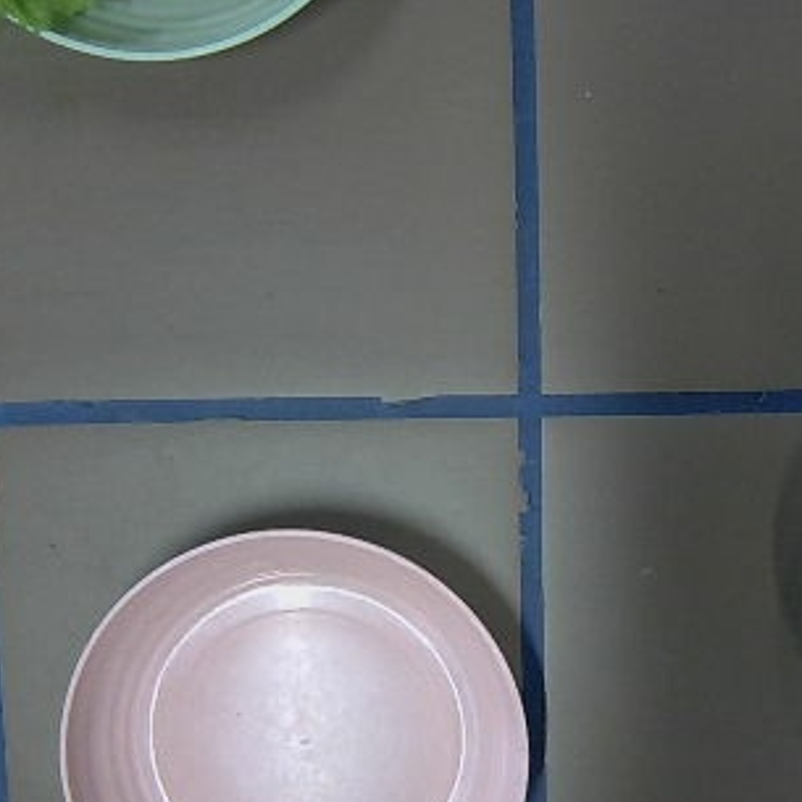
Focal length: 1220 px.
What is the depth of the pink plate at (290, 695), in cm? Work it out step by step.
Physical size ≈ 20.3 cm
Opposite edges: (68, 708), (524, 789)
Size in the image = √((524 − 68)² + (789 − 708)²) = 463 px
Distance = focal length × physical size / size in the image = 1220 × 20.3 / 463 = 53.5 cm
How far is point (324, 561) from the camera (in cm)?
53.2
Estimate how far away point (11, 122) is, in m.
0.515
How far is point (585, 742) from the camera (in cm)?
55.5
